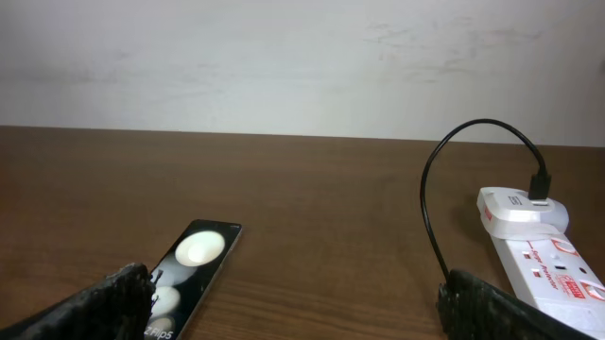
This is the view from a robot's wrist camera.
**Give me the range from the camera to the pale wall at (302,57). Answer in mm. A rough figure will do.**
About 572 millimeters

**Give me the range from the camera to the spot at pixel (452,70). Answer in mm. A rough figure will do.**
About 524 millimeters

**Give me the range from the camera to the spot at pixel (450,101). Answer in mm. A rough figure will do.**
About 548 millimeters

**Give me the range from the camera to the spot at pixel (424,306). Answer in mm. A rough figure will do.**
About 280 millimeters

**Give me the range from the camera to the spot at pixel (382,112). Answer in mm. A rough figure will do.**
About 588 millimeters

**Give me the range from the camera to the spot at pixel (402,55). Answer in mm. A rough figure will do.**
About 532 millimeters

